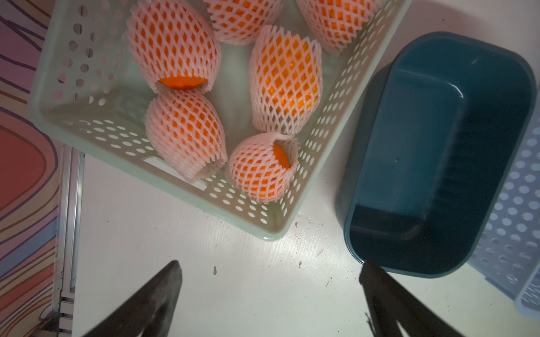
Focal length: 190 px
[request] How far must the jaws travel forward to reach the level of the green basket at (92, 95)? Give it in centimeters.
[reply] The green basket at (92, 95): 14.8 centimeters.
[request] Find the left/right offset of the green basket at (92, 95) relative to the tips of the gripper. Give it in centimeters.
[reply] Roughly 18.9 centimeters to the left for the green basket at (92, 95).
[request] In the end effector's frame, what's the up/down move from the current aim to the green basket at (92, 95)? Give it in centimeters.
[reply] Just 6.0 centimeters up.
